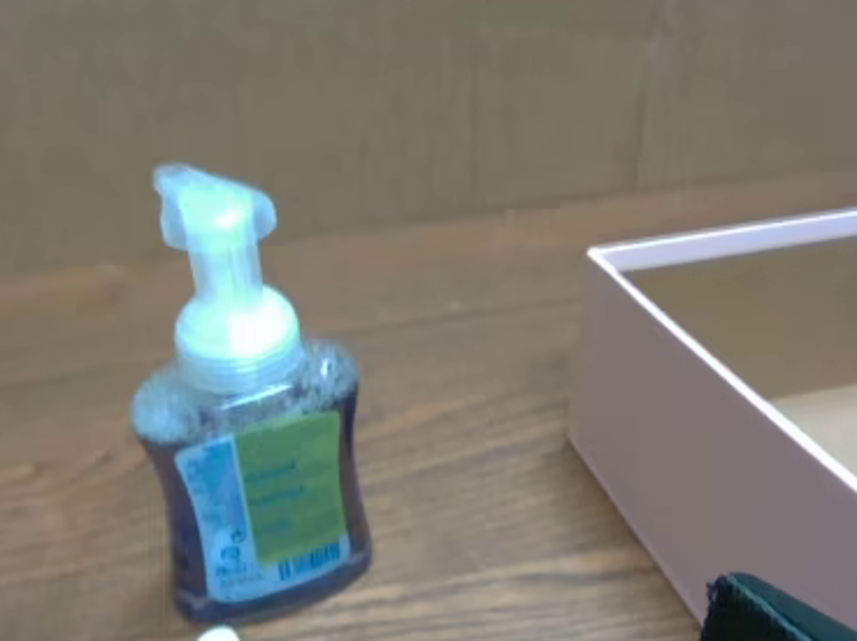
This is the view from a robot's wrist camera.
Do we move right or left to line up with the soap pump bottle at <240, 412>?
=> left
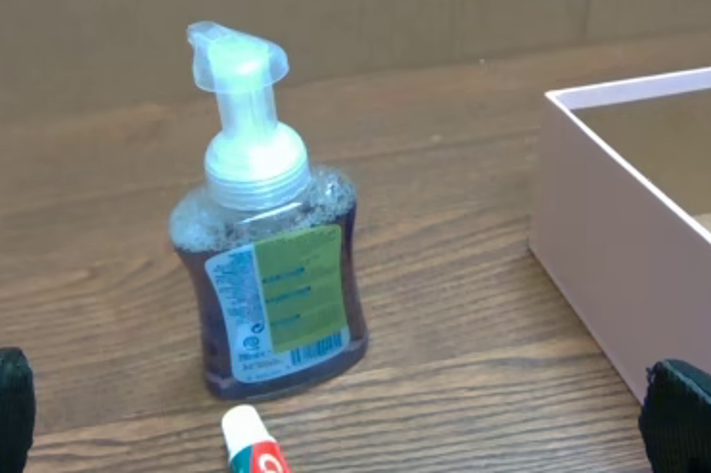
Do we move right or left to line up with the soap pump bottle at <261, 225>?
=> left
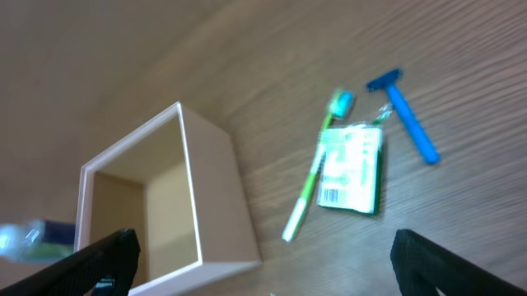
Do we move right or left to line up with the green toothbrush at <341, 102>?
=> right
